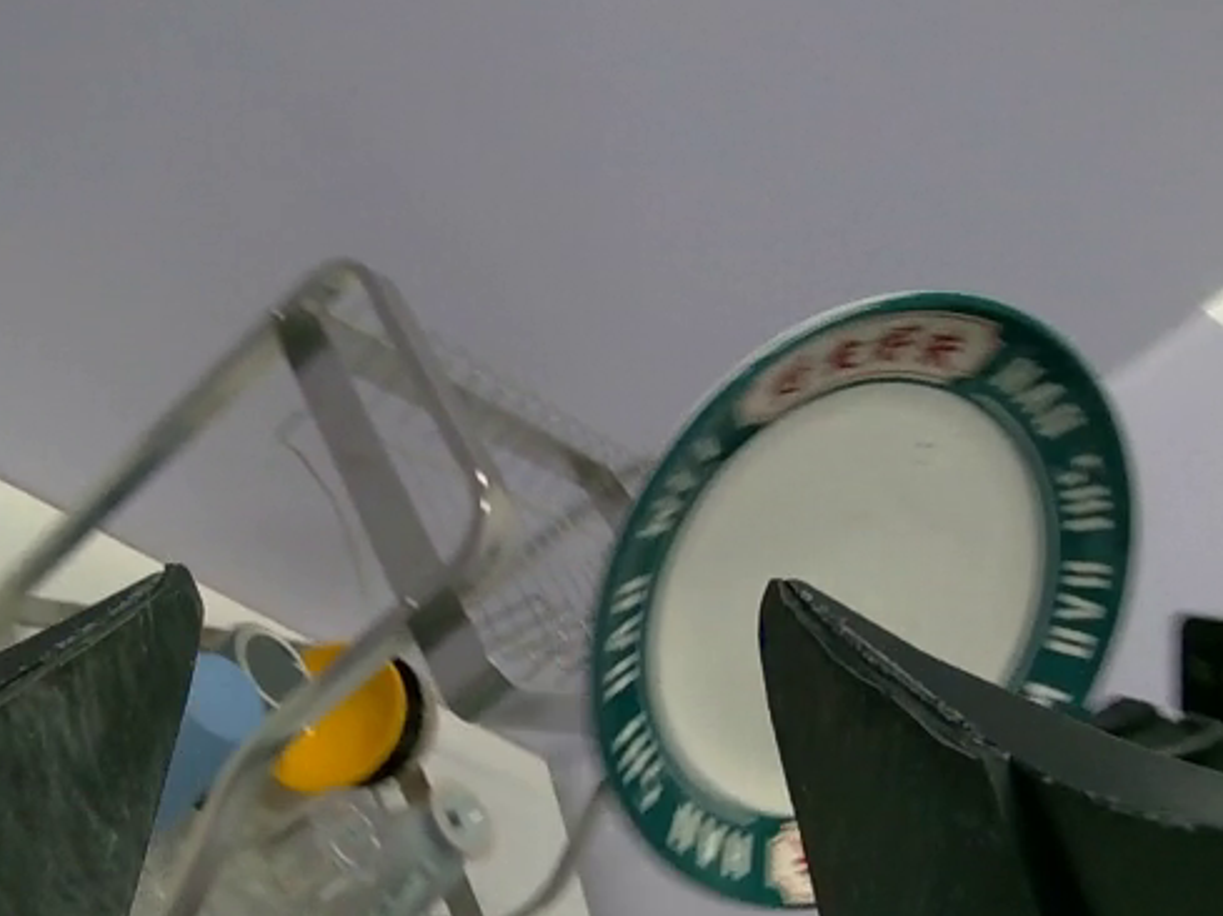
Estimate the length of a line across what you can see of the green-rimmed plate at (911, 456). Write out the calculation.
Real span ≈ 18.6 cm
Edge pixels: (606, 761), (1100, 390)
Span in pixels = √((1100 - 606)² + (761 - 390)²) = 618 px
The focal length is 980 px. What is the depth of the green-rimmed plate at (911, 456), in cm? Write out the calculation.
Depth = focal length × real span / span in pixels = 980 × 18.6 / 618 = 29.5 cm
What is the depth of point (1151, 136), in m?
0.838
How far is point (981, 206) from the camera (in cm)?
85.0
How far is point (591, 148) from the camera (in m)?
0.743
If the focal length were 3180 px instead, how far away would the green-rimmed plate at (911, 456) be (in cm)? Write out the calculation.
Depth = focal length × real span / span in pixels = 3180 × 18.6 / 618 = 95.7 cm
